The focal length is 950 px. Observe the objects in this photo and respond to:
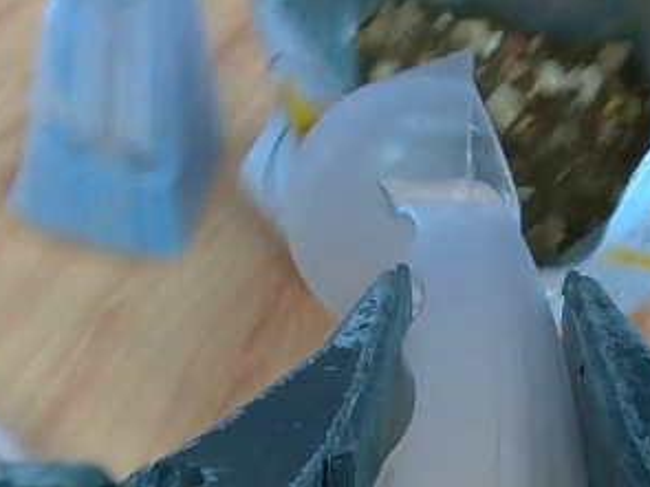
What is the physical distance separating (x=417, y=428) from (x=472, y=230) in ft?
0.165

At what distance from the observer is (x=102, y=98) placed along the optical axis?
51.9 cm

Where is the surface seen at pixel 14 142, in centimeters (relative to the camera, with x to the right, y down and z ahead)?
(-19.4, -6.6, 65.1)

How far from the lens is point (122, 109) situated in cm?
52.4

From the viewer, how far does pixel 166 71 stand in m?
0.510

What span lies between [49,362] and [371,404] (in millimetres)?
505

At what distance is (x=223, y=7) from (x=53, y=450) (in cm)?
34.3

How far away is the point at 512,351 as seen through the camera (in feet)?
0.409

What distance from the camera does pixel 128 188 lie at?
565 millimetres

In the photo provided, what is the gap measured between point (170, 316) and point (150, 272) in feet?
0.108

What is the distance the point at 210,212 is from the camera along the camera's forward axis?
63.3cm

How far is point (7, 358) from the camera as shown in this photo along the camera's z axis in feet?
1.887

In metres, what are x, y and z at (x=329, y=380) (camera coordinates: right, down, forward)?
(0.001, 0.014, 0.102)

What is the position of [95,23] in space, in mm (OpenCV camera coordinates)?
(-109, -108, 484)

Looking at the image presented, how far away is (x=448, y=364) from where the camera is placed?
4.84 inches

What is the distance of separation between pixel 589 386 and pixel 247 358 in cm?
48.7

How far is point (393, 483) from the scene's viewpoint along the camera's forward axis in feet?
0.330
